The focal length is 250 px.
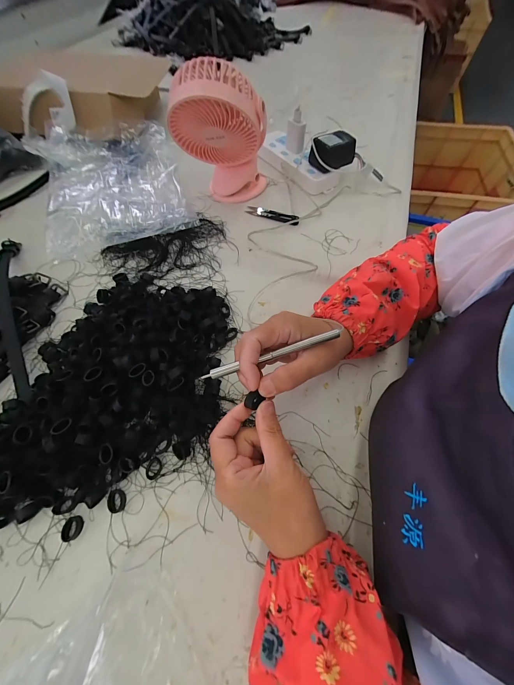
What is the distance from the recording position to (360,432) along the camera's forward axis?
0.964ft

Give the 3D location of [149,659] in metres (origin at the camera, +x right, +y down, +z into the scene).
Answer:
(-0.090, 0.264, 0.211)

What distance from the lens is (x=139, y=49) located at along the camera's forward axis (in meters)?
0.78

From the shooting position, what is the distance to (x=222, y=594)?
231 mm

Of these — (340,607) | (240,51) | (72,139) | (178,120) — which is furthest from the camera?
(240,51)

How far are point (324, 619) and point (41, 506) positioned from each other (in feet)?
0.91

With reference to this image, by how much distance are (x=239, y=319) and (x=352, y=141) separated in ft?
1.32

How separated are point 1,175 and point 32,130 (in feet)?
0.36

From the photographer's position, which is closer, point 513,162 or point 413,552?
point 413,552

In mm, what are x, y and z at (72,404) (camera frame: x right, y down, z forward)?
(-198, 66, 273)

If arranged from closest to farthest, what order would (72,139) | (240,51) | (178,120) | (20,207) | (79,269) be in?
(178,120), (79,269), (20,207), (72,139), (240,51)

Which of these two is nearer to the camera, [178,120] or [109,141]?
[178,120]

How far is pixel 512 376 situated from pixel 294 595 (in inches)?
7.73

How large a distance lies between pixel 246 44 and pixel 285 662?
1.29 m

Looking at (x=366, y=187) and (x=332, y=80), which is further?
(x=332, y=80)

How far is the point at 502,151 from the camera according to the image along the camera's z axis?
1185mm

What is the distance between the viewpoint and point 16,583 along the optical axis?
9.25 inches

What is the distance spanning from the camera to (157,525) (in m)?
0.26

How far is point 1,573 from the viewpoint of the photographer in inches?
9.39

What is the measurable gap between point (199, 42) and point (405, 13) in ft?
2.83

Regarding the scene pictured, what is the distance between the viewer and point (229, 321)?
366 millimetres

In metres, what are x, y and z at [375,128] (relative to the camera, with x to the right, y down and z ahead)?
(0.301, -0.542, 0.642)

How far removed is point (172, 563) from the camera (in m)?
0.24
